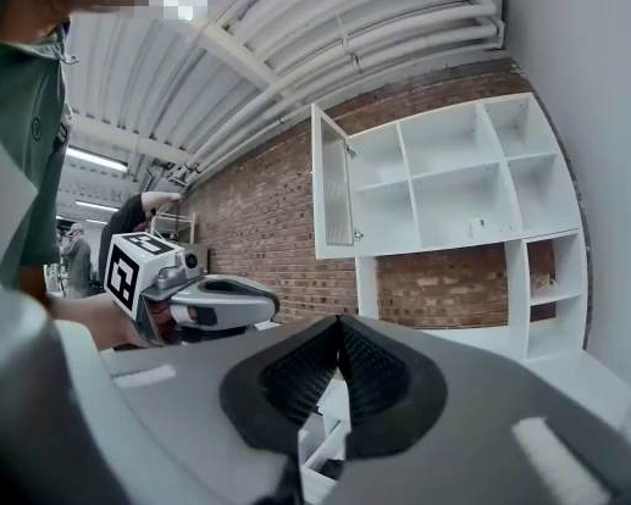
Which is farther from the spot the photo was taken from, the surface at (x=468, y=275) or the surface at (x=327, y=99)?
I think the surface at (x=327, y=99).

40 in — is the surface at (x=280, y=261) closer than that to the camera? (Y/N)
N

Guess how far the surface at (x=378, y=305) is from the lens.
The depth is 42.7 in.

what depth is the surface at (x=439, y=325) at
The camera is 34.3 in from the surface at (x=439, y=325).

